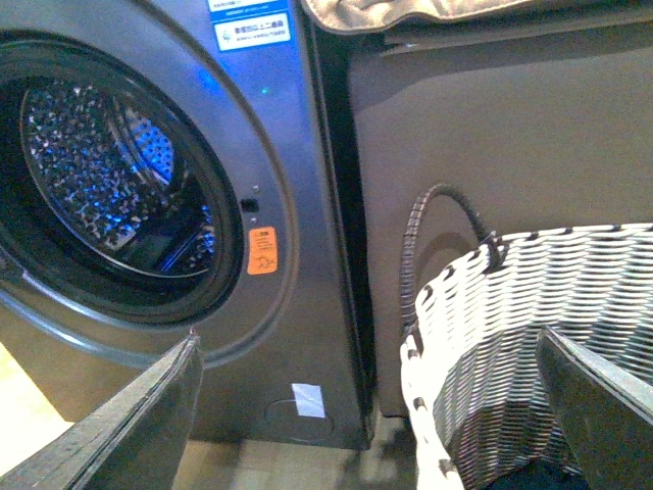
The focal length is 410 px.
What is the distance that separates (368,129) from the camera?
1.285 feet

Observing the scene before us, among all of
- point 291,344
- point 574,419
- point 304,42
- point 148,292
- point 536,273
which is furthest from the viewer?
point 148,292

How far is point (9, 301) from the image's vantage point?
0.61 metres

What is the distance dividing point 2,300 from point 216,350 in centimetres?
34.2

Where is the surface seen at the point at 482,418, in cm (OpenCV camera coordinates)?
(19.8, 21.5, 51.6)

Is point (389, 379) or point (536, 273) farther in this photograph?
point (389, 379)

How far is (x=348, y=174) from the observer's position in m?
0.44

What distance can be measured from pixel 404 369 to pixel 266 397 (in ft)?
1.31

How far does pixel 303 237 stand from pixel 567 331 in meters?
0.31

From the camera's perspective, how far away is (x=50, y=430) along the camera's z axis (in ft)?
2.68

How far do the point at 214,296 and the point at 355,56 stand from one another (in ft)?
1.11

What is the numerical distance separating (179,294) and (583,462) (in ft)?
1.84

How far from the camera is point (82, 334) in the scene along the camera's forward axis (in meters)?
0.63

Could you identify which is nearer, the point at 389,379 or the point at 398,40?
the point at 398,40

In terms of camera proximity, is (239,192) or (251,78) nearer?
(251,78)

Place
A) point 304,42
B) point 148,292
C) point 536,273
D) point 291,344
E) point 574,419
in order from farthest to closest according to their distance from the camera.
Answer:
1. point 148,292
2. point 291,344
3. point 536,273
4. point 304,42
5. point 574,419

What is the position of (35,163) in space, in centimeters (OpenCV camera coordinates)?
(-44.8, -13.2, 61.7)

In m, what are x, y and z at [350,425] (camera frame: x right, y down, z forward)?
(0.036, 0.271, 0.625)

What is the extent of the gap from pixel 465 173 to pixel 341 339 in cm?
26.0

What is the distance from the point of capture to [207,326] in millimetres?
567

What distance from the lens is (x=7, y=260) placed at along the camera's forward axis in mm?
576

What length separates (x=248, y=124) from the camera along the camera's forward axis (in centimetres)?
38.9

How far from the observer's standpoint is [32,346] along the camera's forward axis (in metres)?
0.67
